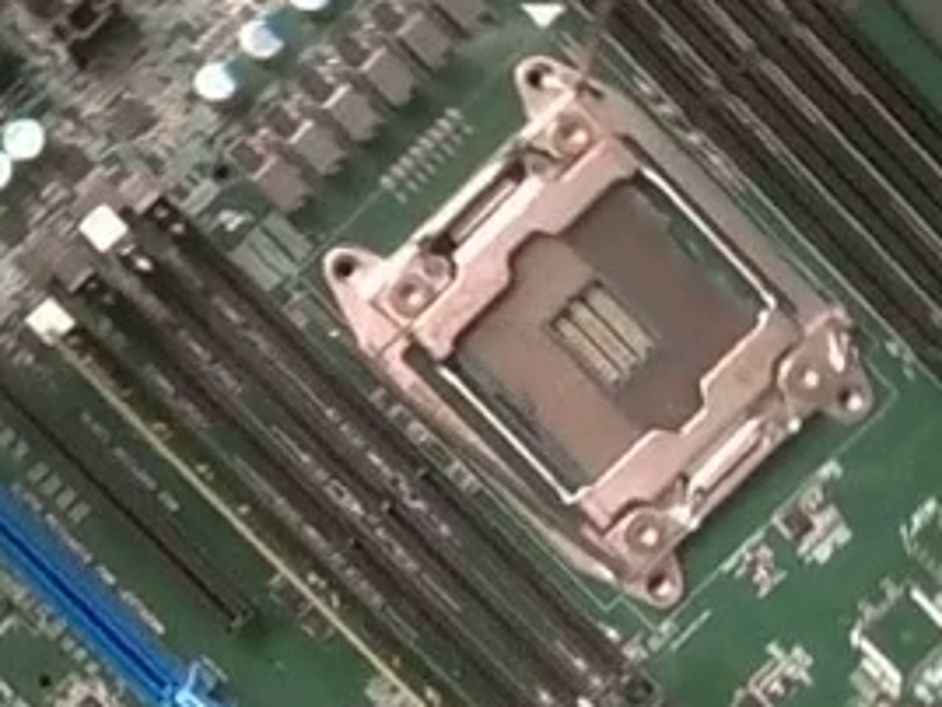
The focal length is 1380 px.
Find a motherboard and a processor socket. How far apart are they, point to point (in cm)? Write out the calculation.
Motherboard: pixel (411, 302), depth ≈ 28.4 cm
Processor socket: pixel (590, 320), depth ≈ 28.9 cm
Gap in the image plane ≈ 3.8 cm
Depth gap = 28.9 − 28.4 = 0.5 cm
Distance = √(gap in the image plane² + depth gap²) = √(3.8² + 0.5²) = 3.8 cm
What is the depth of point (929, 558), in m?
0.294
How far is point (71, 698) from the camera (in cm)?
29.5
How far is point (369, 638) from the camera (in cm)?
29.2
